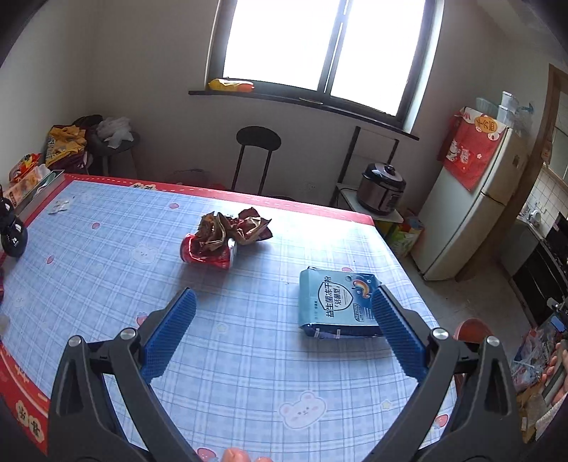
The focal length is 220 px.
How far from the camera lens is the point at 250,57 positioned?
3.324 ft

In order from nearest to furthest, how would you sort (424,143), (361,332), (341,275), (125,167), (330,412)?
(330,412)
(361,332)
(341,275)
(125,167)
(424,143)

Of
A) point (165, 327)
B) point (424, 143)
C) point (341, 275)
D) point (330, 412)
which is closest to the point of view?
point (165, 327)

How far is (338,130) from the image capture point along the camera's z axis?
1268 millimetres

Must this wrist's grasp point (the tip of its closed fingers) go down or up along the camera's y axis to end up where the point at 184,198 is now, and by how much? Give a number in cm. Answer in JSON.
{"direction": "up", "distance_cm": 11.7}

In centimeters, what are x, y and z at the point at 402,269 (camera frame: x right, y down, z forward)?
(28.2, 9.8, 46.5)

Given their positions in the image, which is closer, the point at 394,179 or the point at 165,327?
the point at 165,327

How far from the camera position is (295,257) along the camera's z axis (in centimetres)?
45.9

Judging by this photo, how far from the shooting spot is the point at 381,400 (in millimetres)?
239

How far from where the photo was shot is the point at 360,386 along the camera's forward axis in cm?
26.1

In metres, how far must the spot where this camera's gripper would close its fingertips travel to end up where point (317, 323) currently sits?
0.217

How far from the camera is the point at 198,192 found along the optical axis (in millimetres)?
572

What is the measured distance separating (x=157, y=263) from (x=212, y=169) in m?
1.080

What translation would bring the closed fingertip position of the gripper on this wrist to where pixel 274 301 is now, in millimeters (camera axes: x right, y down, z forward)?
(-17, 92, 236)

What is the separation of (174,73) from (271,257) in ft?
3.896

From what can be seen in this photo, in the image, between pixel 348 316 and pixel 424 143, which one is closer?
pixel 348 316

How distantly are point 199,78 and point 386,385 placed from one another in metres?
1.440

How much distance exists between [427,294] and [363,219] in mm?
1305

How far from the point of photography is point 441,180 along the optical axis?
4.457ft

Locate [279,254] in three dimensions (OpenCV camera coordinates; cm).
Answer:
(-1.1, 5.4, 45.7)

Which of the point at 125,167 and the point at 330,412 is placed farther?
the point at 125,167

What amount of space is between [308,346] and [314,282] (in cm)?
11.2

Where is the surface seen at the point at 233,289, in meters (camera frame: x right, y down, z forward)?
(-0.090, 0.108, 0.368)

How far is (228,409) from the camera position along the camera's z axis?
0.210 meters

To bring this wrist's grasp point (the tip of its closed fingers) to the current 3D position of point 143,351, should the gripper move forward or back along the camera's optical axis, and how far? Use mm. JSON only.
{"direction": "back", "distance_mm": 73}

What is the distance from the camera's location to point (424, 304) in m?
0.373

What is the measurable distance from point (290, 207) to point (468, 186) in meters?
1.356
